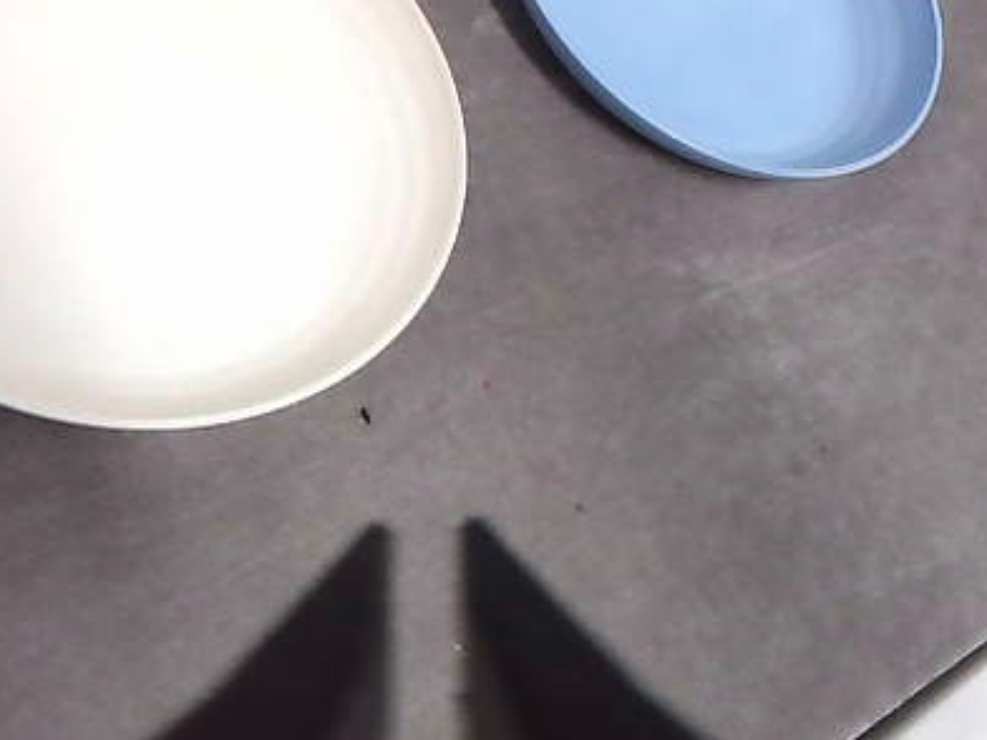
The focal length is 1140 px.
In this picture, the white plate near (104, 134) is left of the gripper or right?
left
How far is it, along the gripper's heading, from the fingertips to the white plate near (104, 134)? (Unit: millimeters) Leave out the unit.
237
